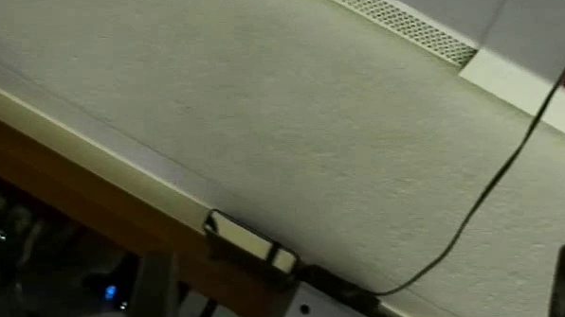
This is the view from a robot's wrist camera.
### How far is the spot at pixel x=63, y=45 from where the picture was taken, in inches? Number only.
19.9

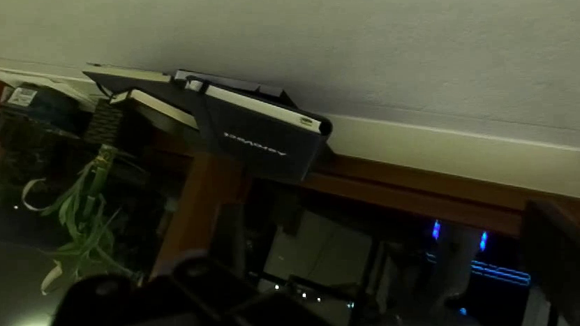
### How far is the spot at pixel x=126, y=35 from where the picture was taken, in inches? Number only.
28.5

